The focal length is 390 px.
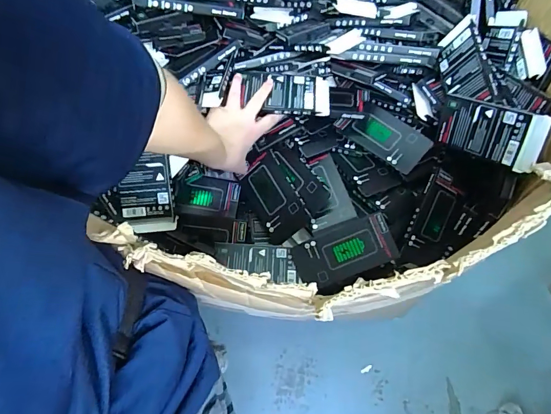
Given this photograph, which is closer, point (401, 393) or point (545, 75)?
point (545, 75)

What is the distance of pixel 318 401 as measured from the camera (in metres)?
0.804

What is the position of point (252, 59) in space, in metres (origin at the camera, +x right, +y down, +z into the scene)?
(-0.039, -0.245, 0.643)

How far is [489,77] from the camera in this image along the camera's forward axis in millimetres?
552

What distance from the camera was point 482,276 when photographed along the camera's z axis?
35.40 inches

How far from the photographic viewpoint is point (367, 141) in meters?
0.641

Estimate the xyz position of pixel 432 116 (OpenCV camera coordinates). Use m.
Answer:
(0.256, -0.148, 0.625)

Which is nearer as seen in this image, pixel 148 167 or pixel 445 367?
pixel 148 167

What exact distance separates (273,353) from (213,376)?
0.486 meters

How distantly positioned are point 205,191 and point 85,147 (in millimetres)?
450

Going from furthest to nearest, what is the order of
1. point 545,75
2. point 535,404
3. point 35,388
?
point 535,404, point 545,75, point 35,388

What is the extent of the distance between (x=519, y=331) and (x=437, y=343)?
0.191 meters

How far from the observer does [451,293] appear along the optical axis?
881 mm

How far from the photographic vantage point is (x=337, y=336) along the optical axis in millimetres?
859

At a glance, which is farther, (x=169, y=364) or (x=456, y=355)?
(x=456, y=355)

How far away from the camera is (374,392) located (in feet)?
2.674

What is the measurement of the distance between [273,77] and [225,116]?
4.53 inches

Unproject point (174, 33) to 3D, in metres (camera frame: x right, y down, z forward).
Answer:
(-0.143, -0.247, 0.550)

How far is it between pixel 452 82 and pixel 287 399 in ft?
2.231

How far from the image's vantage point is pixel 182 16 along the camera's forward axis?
0.518 m

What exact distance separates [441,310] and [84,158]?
856 mm

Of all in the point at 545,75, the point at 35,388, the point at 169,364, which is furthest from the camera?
the point at 545,75

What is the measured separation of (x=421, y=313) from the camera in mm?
871
